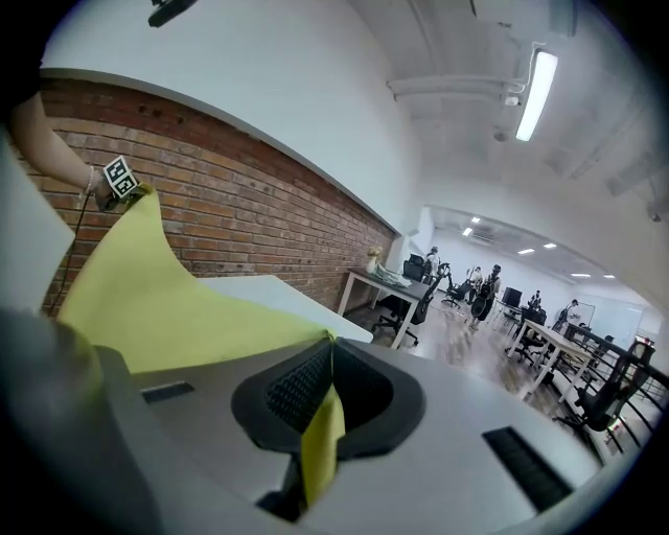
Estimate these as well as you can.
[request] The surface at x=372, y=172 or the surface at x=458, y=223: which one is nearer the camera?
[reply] The surface at x=372, y=172
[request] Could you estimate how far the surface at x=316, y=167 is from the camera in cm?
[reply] 90 cm
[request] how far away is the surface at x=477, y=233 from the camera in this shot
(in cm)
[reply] 423 cm
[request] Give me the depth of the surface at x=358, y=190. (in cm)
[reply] 128 cm
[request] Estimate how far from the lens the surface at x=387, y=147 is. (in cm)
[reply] 143 cm
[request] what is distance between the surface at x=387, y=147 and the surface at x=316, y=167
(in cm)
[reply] 106 cm
